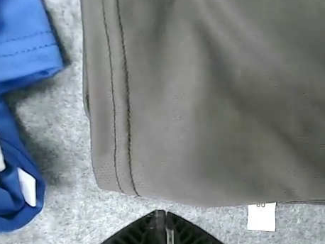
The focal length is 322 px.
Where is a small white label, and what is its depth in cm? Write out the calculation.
Location: (262, 216)
Edges: (247, 217), (276, 217)
Apparent size = 276 - 247 = 29 px
Actual size ≈ 1.6 cm
Depth = focal length * actual size / apparent size = 322 * 1.6 / 29 = 17.8 cm
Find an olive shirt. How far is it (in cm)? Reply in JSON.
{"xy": [254, 95], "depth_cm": 16.1}
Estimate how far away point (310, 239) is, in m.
0.187
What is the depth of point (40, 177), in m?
0.161
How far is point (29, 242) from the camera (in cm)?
19.0
